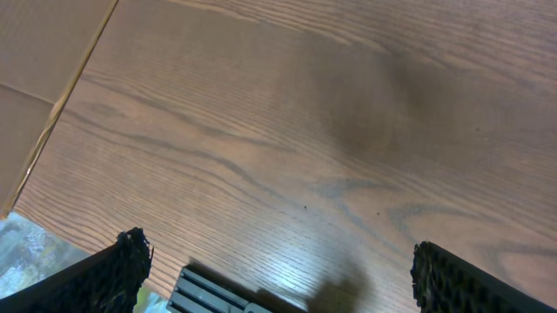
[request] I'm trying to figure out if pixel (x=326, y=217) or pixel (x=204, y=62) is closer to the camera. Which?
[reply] pixel (x=326, y=217)
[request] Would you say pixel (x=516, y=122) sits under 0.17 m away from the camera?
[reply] no
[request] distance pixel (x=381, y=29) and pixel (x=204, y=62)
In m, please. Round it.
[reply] roughly 0.28 m
